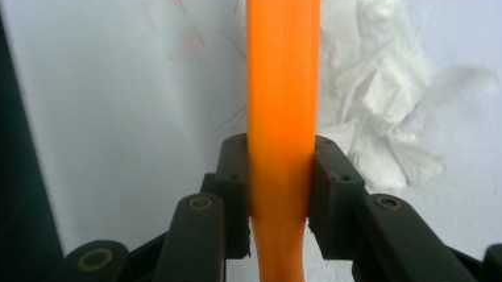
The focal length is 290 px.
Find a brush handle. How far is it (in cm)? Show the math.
Location: (282, 83)
Edge pixels: (248, 142), (314, 142)
Apparent span = 314 − 248 = 66 px
True span ≈ 2.1 cm
Distance from the camera = focal length × true span ÷ apparent span = 290 × 2.1 ÷ 66 = 9.2 cm
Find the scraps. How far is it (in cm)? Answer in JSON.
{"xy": [374, 108], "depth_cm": 18.1}
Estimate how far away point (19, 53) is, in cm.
17.6
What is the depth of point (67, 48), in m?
0.18
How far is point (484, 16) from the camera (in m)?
0.19
